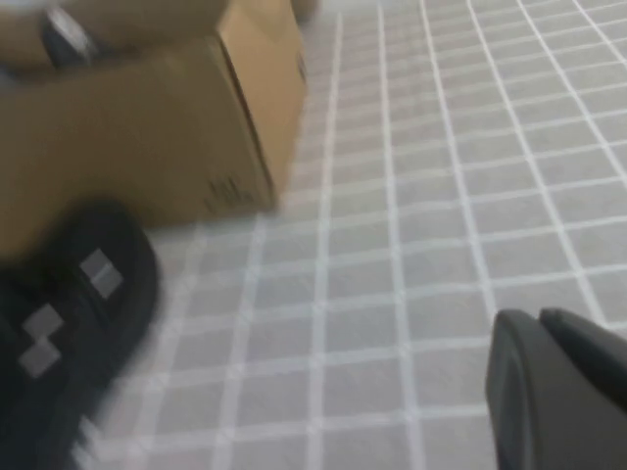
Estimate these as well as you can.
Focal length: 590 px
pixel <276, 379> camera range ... 316 millimeters
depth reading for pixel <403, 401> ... 284 millimeters
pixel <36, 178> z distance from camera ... 432 millimeters
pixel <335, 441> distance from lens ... 279 millimeters
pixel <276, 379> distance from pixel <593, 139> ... 271 millimeters
